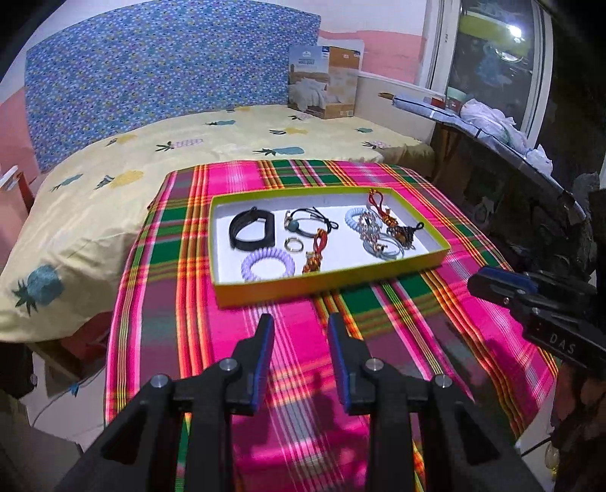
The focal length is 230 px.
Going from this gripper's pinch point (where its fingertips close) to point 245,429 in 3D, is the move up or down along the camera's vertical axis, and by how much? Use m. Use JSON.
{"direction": "down", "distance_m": 0.084}

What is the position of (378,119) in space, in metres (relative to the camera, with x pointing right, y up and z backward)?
(0.524, 0.939, -1.289)

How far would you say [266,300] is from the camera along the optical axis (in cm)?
20.7

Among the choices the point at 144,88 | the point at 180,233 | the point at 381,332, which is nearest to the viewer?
the point at 381,332

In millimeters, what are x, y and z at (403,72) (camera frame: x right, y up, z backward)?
(664, 1204, -1020)

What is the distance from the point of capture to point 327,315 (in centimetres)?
20.8

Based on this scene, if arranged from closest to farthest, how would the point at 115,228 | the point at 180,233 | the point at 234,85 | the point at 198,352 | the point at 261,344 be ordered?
the point at 261,344, the point at 198,352, the point at 180,233, the point at 115,228, the point at 234,85

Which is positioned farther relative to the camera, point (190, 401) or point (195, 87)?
point (195, 87)

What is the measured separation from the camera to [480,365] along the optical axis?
0.554 ft

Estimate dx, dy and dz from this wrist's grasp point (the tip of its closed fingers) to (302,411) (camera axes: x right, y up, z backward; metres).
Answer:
(0.002, -0.075, -0.013)

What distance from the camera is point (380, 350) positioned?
0.19 meters

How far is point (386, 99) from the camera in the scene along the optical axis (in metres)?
1.17

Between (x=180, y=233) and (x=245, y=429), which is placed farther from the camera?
(x=180, y=233)

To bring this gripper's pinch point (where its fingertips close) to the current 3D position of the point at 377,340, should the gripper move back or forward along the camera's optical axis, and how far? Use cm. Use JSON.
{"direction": "forward", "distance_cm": 6.3}

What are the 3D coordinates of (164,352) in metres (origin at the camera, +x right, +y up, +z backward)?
(-0.112, -0.077, -0.159)

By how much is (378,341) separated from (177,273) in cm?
21.0

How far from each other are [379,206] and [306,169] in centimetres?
17.5

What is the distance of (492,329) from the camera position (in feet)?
0.66

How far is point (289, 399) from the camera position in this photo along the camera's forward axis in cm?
15.0

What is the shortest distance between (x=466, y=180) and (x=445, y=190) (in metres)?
0.18

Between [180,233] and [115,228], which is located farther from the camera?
[115,228]

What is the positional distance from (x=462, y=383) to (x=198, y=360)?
0.24 metres

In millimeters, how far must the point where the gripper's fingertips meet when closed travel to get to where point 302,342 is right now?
65

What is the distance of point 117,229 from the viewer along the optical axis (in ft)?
1.22

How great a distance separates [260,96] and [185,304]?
1589 mm

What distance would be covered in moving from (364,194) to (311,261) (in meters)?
0.17

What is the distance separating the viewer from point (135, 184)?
496 millimetres
